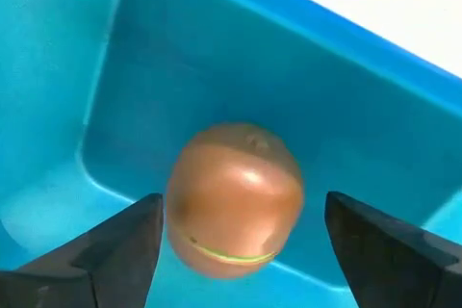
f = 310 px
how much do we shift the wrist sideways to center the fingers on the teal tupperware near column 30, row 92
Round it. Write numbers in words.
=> seven centimetres left
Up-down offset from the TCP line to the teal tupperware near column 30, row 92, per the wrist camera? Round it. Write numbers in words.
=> four centimetres up
